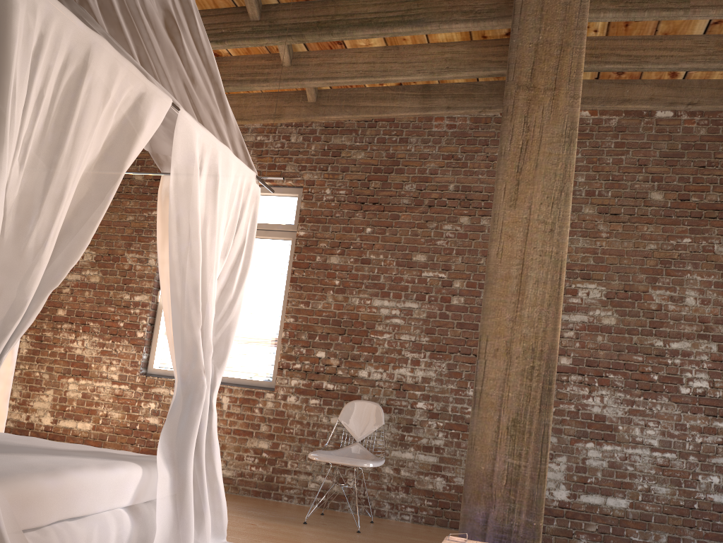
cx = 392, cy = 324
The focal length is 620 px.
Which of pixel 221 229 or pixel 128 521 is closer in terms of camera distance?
pixel 128 521

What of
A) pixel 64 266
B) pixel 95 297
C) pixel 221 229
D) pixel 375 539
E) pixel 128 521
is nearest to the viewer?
pixel 64 266

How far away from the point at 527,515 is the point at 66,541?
1770mm

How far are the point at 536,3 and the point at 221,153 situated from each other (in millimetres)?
1607

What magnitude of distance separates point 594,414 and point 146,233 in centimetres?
419

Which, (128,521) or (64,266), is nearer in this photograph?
(64,266)

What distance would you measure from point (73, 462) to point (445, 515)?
2851 mm

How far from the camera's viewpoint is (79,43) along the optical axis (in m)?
2.13

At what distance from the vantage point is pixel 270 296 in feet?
17.9

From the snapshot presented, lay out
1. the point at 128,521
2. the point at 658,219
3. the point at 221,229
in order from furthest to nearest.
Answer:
the point at 658,219, the point at 221,229, the point at 128,521

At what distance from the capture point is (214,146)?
3025 mm

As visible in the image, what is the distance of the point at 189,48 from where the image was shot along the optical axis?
300cm

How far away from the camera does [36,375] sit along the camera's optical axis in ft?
18.8

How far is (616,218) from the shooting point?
4.82 meters

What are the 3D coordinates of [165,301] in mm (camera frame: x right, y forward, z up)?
(-1255, 3442, 132)

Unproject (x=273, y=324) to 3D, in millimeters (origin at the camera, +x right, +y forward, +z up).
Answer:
(-1032, 5406, 5)

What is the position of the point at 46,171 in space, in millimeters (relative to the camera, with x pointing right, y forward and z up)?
(-1156, 2079, 513)

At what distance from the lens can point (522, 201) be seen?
2.32 m

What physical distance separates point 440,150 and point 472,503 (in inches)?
143

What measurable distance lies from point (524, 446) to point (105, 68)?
6.66 ft

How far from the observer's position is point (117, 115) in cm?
240

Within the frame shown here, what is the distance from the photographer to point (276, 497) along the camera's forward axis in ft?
16.7

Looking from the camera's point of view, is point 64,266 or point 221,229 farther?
point 221,229
